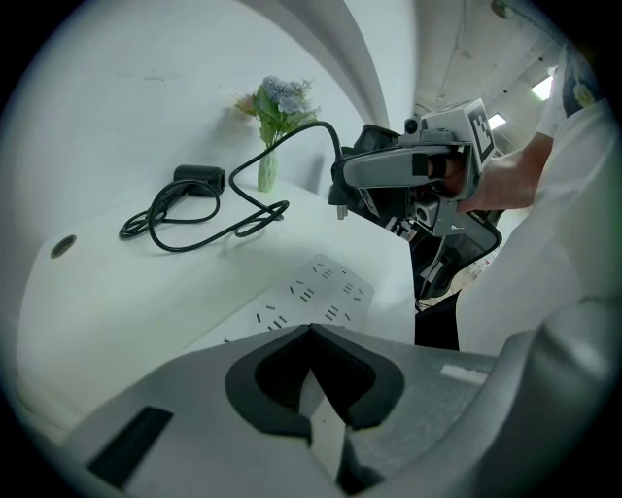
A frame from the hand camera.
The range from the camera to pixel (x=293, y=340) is 8.2 cm.
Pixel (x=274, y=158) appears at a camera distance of 39.0 cm.
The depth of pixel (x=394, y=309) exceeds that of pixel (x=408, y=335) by 3.2 cm.
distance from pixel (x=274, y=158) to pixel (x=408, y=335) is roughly 51.5 cm
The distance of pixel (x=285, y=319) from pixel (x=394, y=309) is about 17.4 cm.
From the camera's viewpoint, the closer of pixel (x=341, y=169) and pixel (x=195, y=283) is pixel (x=341, y=169).
